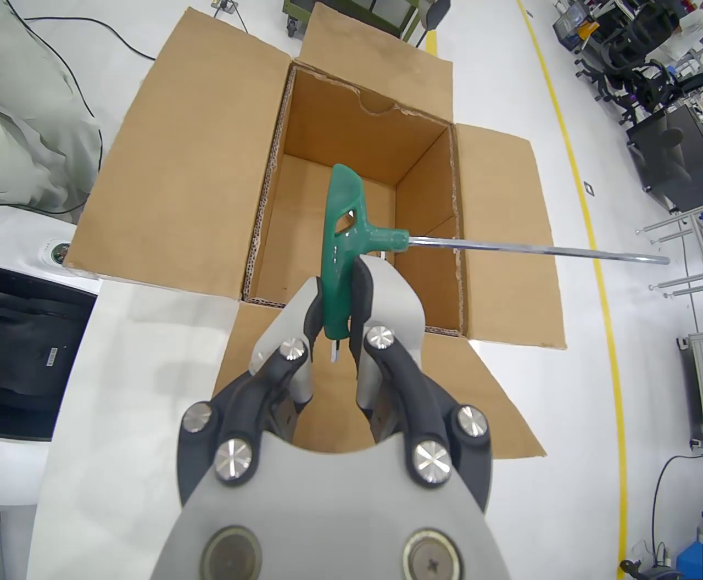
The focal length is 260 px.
What's the distance to the surface at (601, 392) from the camera position?
Somewhere near 4.9 feet.
If you measured straight from the surface at (531, 273) to the surface at (575, 469) with a ruler, what would you get?
Approximately 5.6 feet.
Can you tell how far the surface at (113, 305) is from the camera?
That's 1.1 feet.
Checking: how far is the surface at (575, 469) from my camera right now?
About 4.1 feet.
Find the distance between the surface at (578, 402) and the camera.
Somewhere near 4.6 feet.
How far away from the viewer does the surface at (491, 81) sit?
6.5 feet from the camera.
